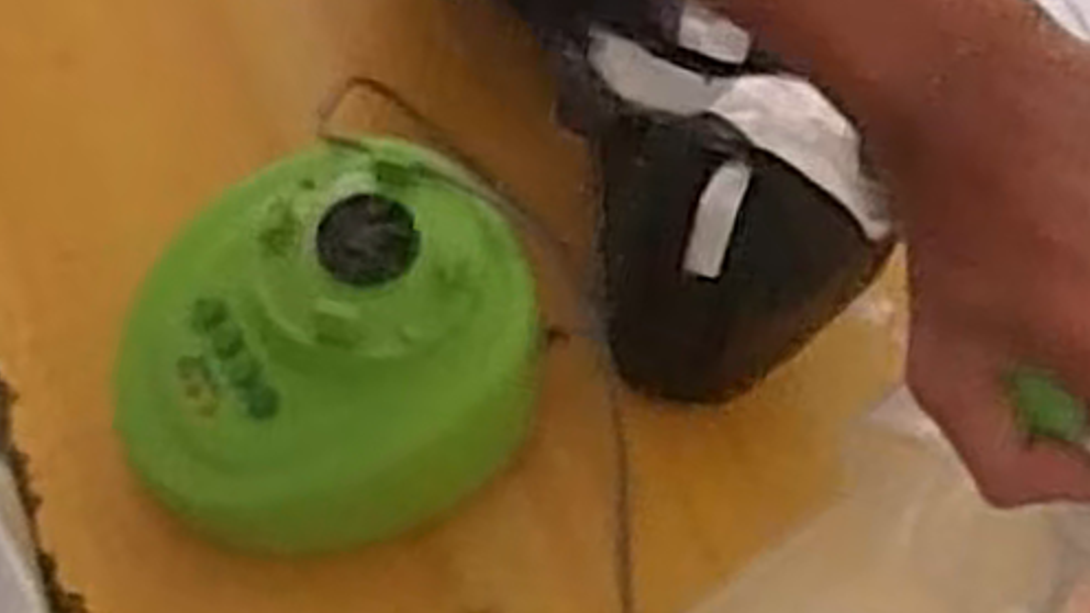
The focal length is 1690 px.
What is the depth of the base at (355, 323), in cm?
77.8
